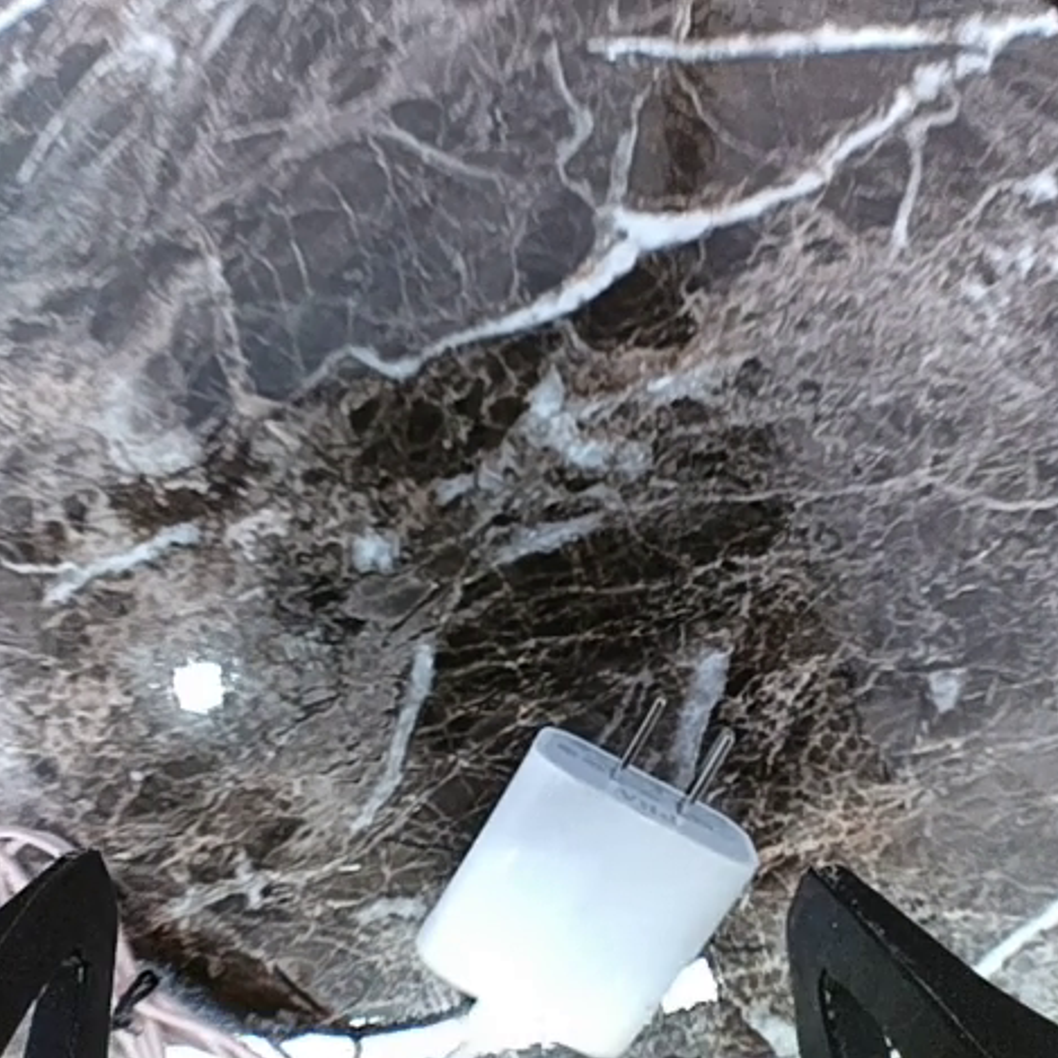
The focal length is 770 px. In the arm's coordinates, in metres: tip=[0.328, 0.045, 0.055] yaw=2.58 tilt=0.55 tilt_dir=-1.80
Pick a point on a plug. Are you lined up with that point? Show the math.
Plug: at (598, 878)
Spot straight below the gripper: (502, 874)
Offset right in the image: about 0.015 m
Offset up in the image: about 0.000 m
Image right, in the arm's axes = (cos(yaw), sin(yaw)) = (cos(2.58), sin(2.58)) = (-0.846, 0.533)
Image up, in the arm's axes = (-sin(yaw), cos(yaw)) = (-0.533, -0.846)
Move = offset right * image right + offset up * image up = 0.015 * (-0.846, 0.533) + 0.000 * (-0.533, -0.846) = (-0.013, 0.008) m
Target = tip + move = (0.328, 0.045) + (-0.013, 0.008) = (0.315, 0.053) m
Length of the move = sqrt((-0.013)^2 + 0.008^2) = 0.015 m
Lined up (within 0.02 m)? 0.015 < 0.02, so yes
